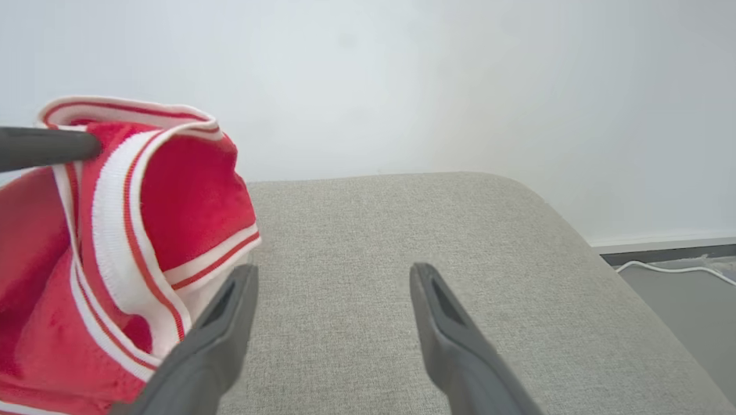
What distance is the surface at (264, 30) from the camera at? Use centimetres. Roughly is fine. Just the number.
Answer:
50
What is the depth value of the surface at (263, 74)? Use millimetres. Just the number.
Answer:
529
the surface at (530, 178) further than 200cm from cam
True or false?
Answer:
False.
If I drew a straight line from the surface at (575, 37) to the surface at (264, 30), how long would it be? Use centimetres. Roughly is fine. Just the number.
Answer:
43
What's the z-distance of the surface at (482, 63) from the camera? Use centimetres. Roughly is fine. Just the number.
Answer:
57
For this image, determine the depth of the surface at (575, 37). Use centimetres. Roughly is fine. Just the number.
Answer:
57
